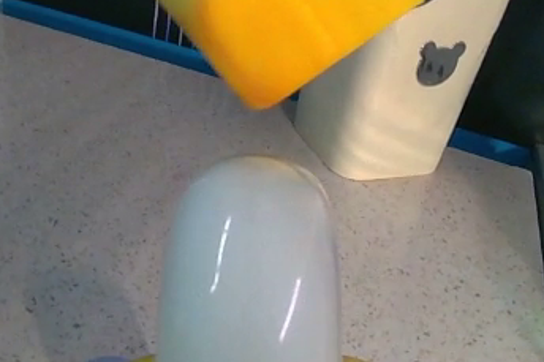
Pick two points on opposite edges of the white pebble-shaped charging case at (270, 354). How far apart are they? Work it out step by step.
Physical size ≈ 1.9 cm
Edges: (157, 354), (340, 354)
Apparent size = 340 - 157 = 183 px
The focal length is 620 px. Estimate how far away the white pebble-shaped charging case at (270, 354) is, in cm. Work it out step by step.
Depth = focal length × physical size / apparent size = 620 × 1.9 / 183 = 6.4 cm
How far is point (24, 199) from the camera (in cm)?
46.4
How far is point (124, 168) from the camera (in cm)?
52.0
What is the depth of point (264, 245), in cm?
6.5
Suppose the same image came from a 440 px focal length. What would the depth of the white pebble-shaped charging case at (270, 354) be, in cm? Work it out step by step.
Depth = focal length × physical size / apparent size = 440 × 1.9 / 183 = 4.6 cm
